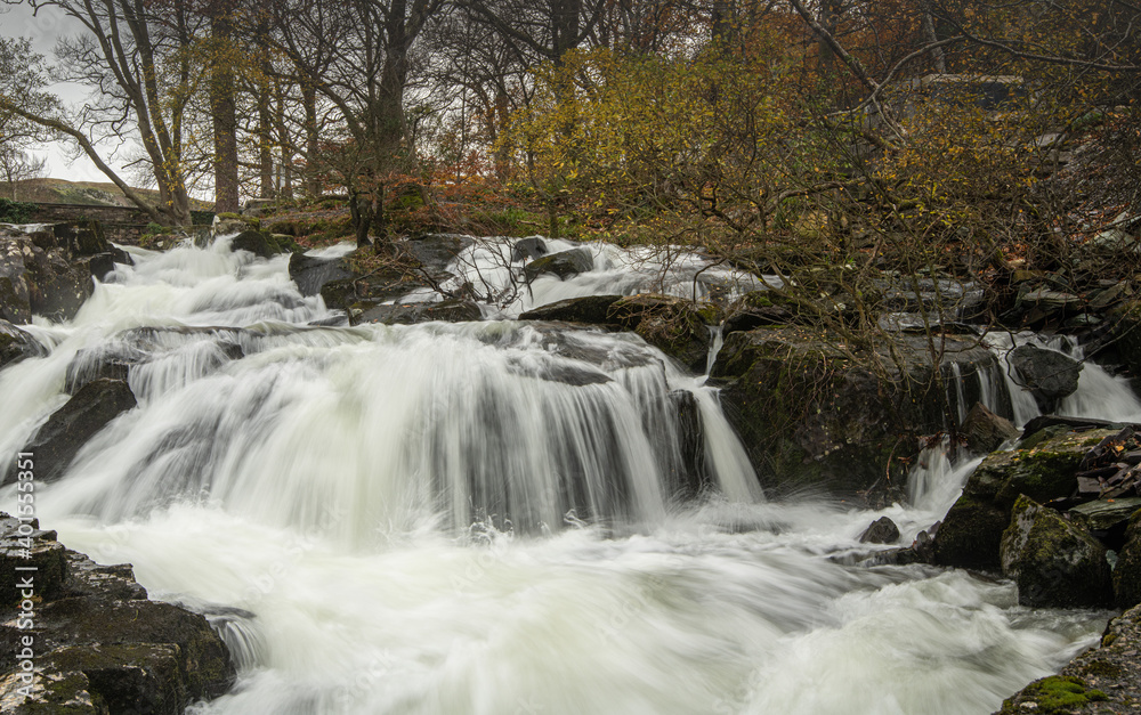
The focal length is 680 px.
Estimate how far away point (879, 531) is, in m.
5.270
